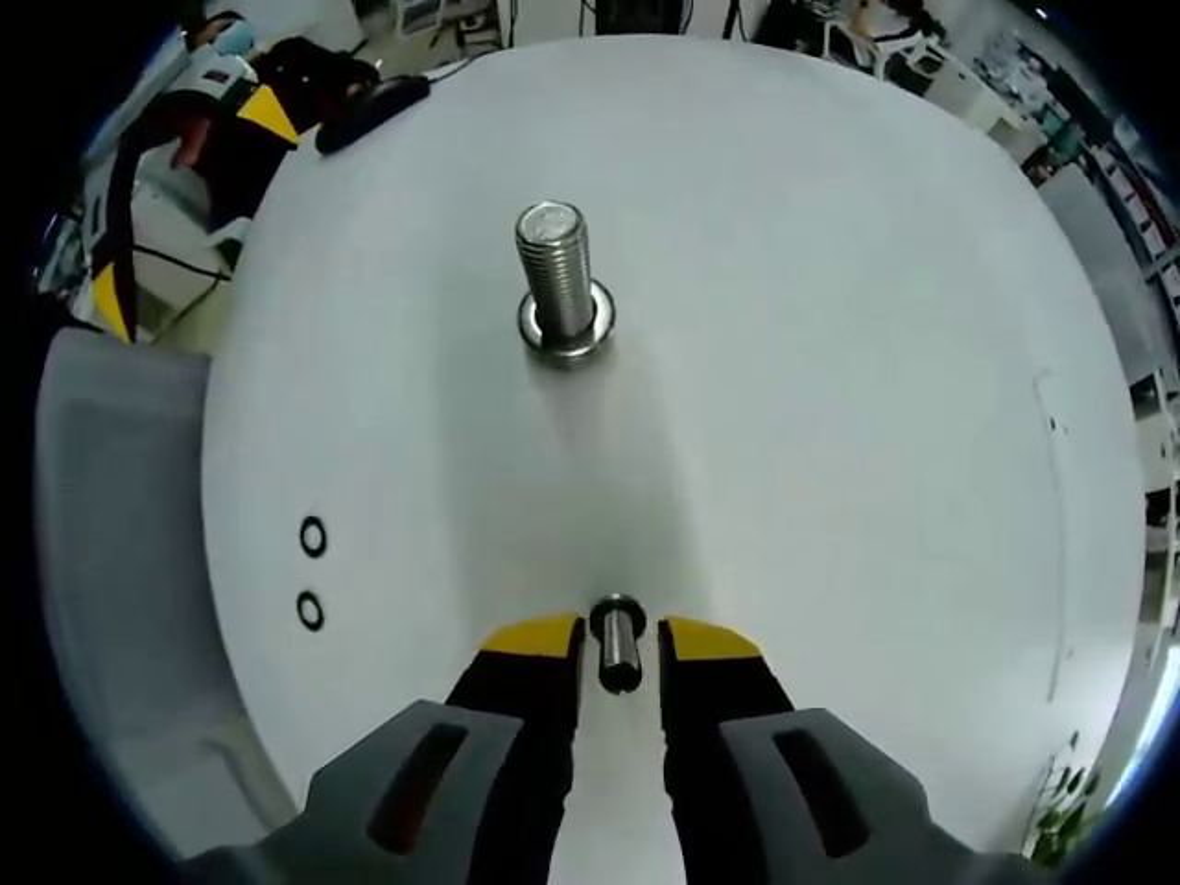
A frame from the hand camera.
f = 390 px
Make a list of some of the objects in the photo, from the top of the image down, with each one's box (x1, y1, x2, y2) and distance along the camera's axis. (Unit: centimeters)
large silver bolt: [514, 201, 614, 365]; 12.1 cm
metal washer: [518, 280, 616, 365]; 13.5 cm
metal washer: [588, 594, 647, 643]; 13.1 cm

